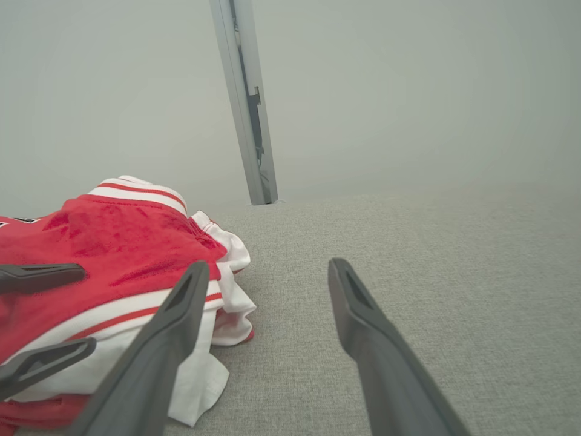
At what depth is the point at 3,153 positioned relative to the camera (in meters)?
0.671

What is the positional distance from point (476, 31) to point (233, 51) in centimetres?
45.2

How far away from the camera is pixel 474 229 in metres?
0.314

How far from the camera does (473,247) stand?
0.937ft

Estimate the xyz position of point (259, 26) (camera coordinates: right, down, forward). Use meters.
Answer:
(-0.059, -0.360, 0.584)

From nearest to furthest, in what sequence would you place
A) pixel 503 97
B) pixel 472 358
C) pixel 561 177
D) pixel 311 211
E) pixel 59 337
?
1. pixel 59 337
2. pixel 472 358
3. pixel 311 211
4. pixel 503 97
5. pixel 561 177

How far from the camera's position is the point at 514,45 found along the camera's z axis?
0.600m

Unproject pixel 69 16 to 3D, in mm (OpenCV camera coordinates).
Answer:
(-427, -392, 558)

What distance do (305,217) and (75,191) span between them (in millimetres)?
655

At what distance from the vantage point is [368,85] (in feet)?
2.069

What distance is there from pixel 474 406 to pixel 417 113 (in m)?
0.609

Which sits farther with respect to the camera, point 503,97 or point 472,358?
point 503,97

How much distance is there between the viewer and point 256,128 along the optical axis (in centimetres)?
67.5

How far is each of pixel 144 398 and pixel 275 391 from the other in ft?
0.451

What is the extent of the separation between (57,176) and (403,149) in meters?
0.826

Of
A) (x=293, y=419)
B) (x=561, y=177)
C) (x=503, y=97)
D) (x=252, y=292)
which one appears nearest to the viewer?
(x=293, y=419)

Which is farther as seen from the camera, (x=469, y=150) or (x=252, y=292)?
(x=469, y=150)

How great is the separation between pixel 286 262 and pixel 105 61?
0.605m

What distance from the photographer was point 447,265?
0.263m

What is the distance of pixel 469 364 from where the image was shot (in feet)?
0.589

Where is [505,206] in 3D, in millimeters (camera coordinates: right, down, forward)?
(241, -12, 356)

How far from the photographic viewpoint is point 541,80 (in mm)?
627

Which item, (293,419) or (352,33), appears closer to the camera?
(293,419)
